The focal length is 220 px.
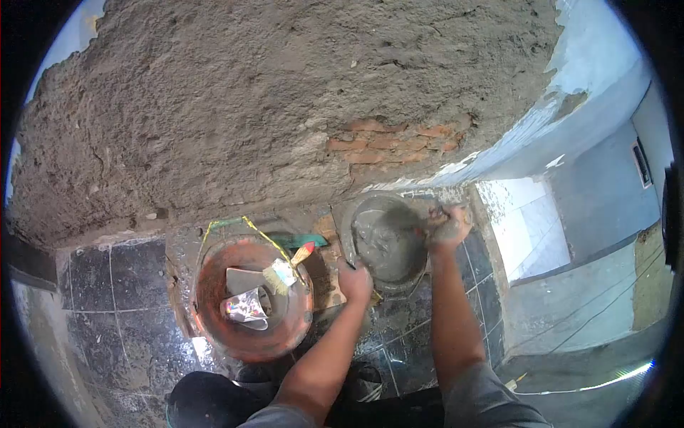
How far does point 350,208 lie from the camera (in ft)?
1.941

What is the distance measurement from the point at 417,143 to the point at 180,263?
81.7 cm

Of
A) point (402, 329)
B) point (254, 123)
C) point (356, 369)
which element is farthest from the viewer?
point (402, 329)

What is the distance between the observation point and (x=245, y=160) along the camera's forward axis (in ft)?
1.429

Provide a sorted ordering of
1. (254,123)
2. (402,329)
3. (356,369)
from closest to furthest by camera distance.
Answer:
(254,123) → (356,369) → (402,329)

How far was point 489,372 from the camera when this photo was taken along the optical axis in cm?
21.8

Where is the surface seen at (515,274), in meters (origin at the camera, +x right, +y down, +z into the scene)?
(1.064, 0.361, 1.017)

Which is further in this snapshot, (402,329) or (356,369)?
(402,329)

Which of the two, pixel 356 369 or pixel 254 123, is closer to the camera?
pixel 254 123

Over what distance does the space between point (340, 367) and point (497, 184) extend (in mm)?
1471

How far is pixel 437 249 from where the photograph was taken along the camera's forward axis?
0.389 m

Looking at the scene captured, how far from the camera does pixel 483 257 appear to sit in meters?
1.022

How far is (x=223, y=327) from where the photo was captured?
43.5cm

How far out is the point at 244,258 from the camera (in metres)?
0.532

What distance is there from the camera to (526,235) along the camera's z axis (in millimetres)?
1214

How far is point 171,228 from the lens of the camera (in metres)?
0.556

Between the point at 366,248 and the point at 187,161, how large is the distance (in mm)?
503

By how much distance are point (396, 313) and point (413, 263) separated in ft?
0.760

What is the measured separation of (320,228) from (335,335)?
41.3cm

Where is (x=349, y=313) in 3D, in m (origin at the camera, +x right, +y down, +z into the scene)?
(0.012, 0.197, 0.413)

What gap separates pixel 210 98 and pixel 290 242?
478 mm

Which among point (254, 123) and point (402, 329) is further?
point (402, 329)

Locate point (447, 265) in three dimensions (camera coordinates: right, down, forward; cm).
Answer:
(19.3, 9.2, 37.3)
